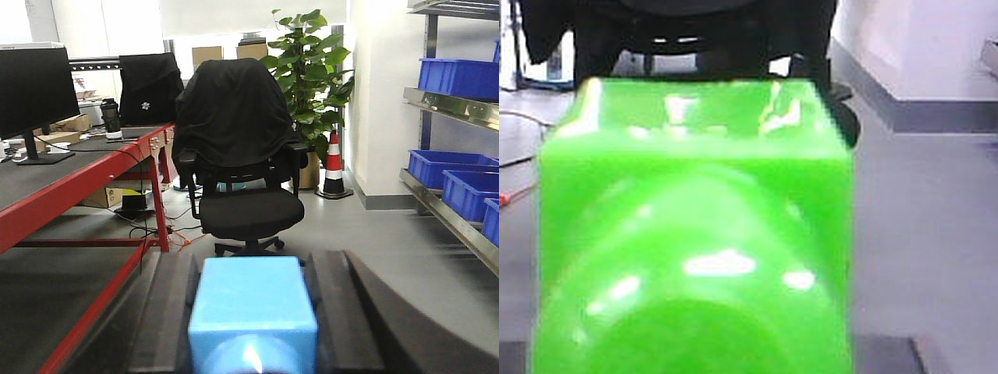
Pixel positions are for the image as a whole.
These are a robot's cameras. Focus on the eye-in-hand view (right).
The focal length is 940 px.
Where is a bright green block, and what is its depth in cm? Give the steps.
Position in the image: (692, 344)
Edges: (530, 355), (852, 355)
Size in the image = 852 − 530 = 322 px
True size ≈ 3.0 cm
Distance from the camera = focal length × true size / size in the image = 940 × 3.0 / 322 = 8.8 cm
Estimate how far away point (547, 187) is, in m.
0.100
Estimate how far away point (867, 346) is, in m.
0.106
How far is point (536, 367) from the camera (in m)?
0.088
